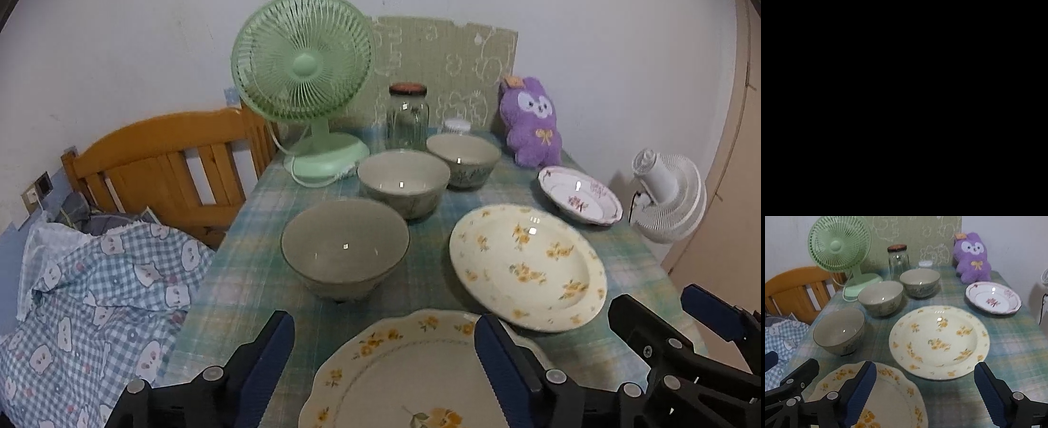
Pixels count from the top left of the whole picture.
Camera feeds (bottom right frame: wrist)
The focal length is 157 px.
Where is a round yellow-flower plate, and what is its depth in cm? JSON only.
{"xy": [939, 341], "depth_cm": 33.6}
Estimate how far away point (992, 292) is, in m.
0.48
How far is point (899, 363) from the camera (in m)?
0.27
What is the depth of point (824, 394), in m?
0.22
